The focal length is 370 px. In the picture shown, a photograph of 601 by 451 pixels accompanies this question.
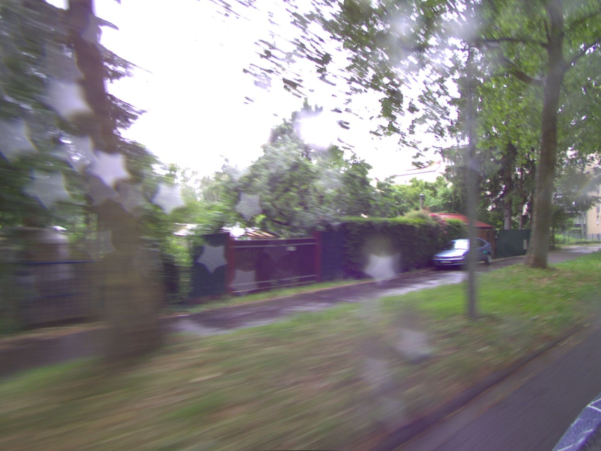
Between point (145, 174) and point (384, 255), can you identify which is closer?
point (145, 174)

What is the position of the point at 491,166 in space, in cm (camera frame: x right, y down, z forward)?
(1398, -414, 2729)

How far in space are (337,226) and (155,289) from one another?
7.64 m

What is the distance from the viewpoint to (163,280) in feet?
32.7

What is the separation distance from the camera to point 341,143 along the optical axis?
6768 mm

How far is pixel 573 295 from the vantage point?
696 cm

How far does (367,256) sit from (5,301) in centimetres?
1194

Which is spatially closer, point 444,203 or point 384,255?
point 384,255

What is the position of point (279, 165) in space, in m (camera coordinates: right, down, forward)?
(-0.90, -2.47, 15.93)

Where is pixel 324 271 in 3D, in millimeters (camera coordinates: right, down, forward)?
(939, 1708, 14566)

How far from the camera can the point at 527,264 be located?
1127 centimetres

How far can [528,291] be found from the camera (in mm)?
7336

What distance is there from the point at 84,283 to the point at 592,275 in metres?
12.7

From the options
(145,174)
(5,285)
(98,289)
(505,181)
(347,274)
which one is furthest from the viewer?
(505,181)

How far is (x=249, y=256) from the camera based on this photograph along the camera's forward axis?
1230 centimetres

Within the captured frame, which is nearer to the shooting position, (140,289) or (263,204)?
(140,289)

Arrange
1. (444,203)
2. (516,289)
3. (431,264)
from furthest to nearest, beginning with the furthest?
1. (444,203)
2. (431,264)
3. (516,289)

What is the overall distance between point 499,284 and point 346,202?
37.6 feet

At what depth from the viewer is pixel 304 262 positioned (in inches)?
545

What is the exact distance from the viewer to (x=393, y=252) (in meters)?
17.0

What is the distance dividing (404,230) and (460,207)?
18.3 m

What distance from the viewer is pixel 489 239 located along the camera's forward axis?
23.3m

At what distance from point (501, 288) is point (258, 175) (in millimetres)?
11572
